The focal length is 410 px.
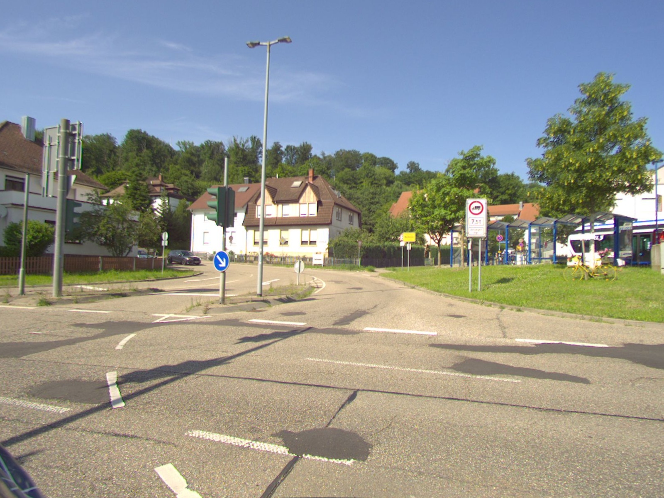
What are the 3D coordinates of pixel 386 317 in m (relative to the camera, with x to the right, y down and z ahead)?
(1.46, 1.77, 11.10)

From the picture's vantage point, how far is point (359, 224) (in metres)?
57.5

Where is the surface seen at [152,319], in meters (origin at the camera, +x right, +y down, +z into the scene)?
(-4.55, 1.75, 10.43)

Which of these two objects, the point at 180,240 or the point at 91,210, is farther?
the point at 180,240

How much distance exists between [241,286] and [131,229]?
1291 centimetres

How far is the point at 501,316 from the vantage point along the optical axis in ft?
38.3

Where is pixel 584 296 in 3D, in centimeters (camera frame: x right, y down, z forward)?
(801, 148, 1329)

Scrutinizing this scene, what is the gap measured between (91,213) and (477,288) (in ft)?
92.3

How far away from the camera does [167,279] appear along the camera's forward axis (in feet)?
88.7

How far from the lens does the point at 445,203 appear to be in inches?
975

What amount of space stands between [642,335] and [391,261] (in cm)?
4065

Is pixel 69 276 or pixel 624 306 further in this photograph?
pixel 69 276

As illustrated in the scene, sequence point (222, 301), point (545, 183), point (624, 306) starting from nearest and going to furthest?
point (624, 306), point (222, 301), point (545, 183)

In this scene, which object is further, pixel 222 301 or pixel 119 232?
pixel 119 232

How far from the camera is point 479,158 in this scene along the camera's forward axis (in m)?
25.1

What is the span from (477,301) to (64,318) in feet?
42.1

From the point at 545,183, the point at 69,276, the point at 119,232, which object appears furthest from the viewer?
the point at 119,232

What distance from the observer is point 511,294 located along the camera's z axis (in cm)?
1535

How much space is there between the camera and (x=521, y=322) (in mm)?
10408

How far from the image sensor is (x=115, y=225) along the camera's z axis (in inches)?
1306

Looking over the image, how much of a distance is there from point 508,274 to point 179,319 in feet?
54.8

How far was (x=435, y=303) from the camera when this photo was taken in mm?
14973

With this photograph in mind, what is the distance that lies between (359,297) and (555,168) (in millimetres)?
9908
